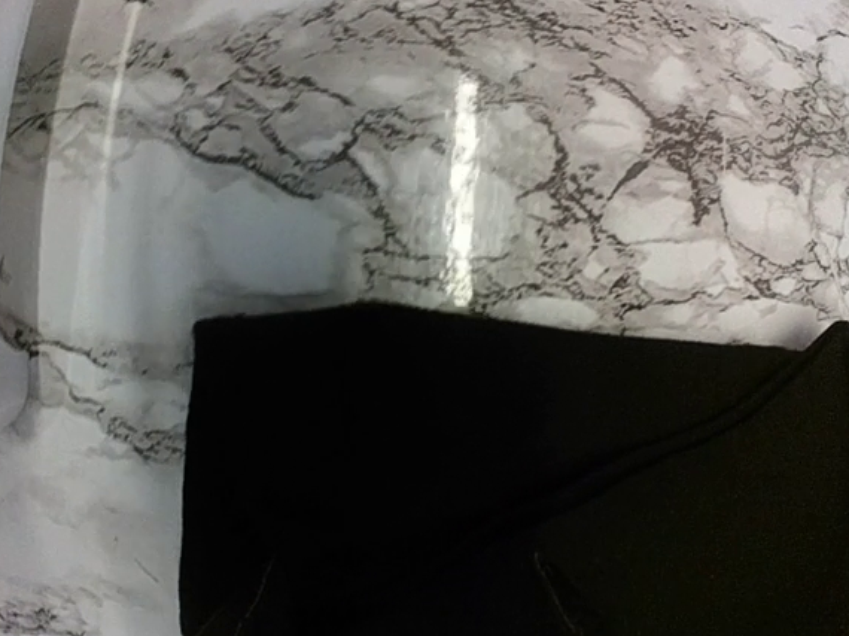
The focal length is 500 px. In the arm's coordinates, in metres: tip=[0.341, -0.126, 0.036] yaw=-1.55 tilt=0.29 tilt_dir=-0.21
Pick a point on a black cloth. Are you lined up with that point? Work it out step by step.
Black cloth: pixel (429, 493)
Going straight down, the gripper lands at: (399, 534)
Offset right in the picture ~ 0.007 m
Offset up in the picture ~ 0.010 m
Picture right, in the arm's axes = (cos(yaw), sin(yaw)) = (cos(-1.55), sin(-1.55)) = (0.021, -1.000)
Picture up, in the arm's axes = (-sin(yaw), cos(yaw)) = (1.000, 0.021)
Move = offset right * picture right + offset up * picture up = 0.007 * (0.021, -1.000) + 0.010 * (1.000, 0.021) = (0.010, -0.007) m
New position = tip + move = (0.341, -0.126) + (0.010, -0.007) = (0.351, -0.133) m
Distance to move = sqrt(0.010**2 + (-0.007)**2) = 0.012 m
Lined up (within 0.02 m)? 0.012 < 0.02, so yes
